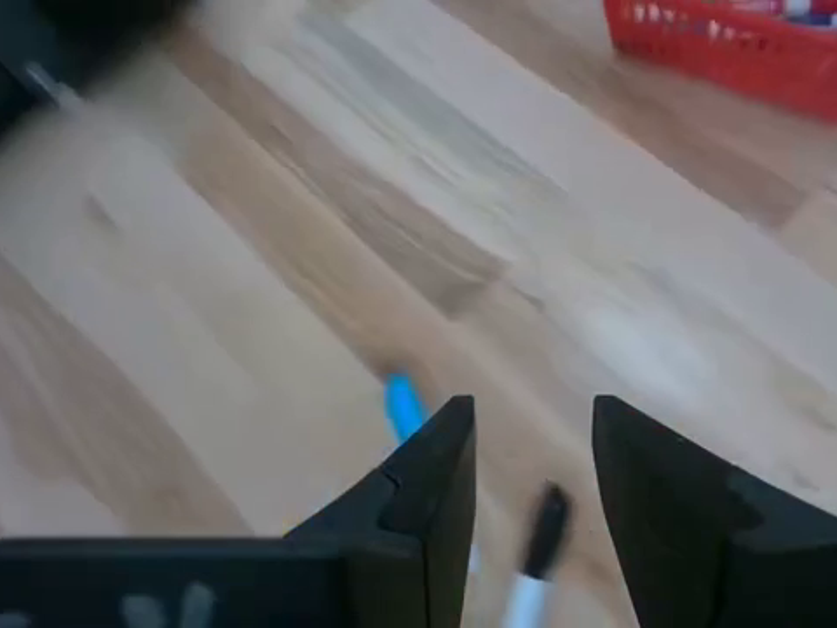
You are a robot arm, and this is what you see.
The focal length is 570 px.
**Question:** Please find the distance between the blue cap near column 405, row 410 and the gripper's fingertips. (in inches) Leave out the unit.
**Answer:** 6.1

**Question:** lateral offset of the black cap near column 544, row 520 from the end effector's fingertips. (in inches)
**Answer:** 0.7 to the right

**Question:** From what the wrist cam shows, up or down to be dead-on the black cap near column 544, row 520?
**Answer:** down

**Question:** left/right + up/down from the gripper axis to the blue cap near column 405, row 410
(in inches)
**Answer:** 1.7 to the left; 2.9 down

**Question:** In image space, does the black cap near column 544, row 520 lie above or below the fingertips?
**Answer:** Below.

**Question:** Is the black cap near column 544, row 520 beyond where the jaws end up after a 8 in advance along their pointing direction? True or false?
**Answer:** False.

